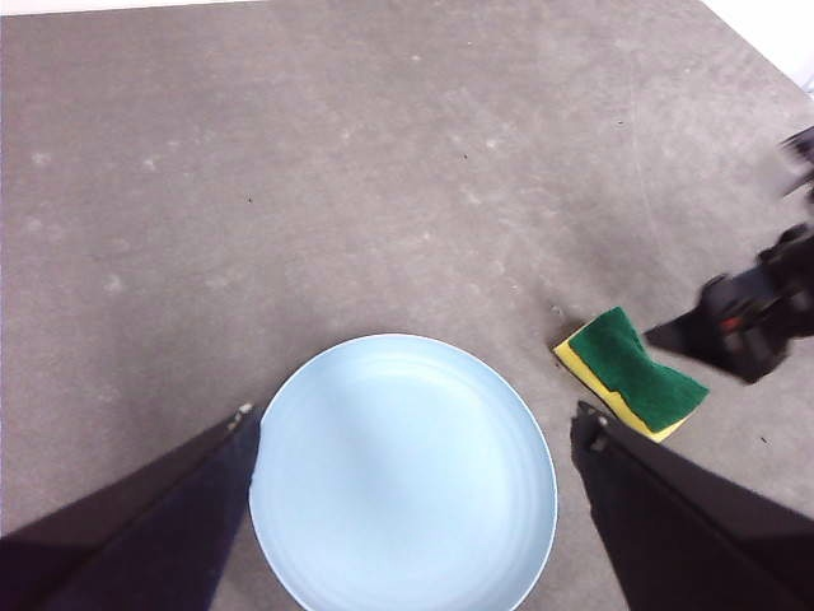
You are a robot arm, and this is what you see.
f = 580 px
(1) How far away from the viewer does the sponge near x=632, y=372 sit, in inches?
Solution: about 18.0 in
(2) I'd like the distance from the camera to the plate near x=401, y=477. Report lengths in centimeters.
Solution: about 39.5 cm
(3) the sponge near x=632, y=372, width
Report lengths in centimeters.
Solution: about 5.6 cm
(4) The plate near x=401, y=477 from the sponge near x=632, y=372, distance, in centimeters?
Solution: about 20.3 cm
